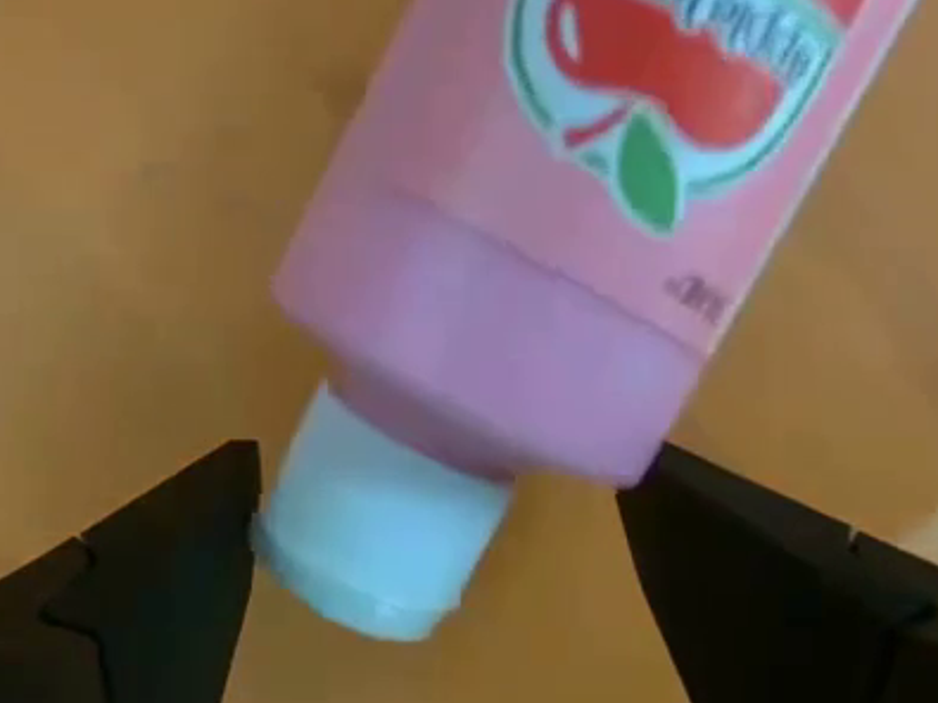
Taking horizontal pixel position as a number rising toward the right, does the pink bottle located at [637, 51] score higher than the white cap located at [378, 521]? Answer in JSON.
=> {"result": "yes"}
If a person looks straight into the lens, is the pink bottle located at [637, 51] on their right side relative to the white cap located at [378, 521]? Answer in JSON.
=> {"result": "no"}
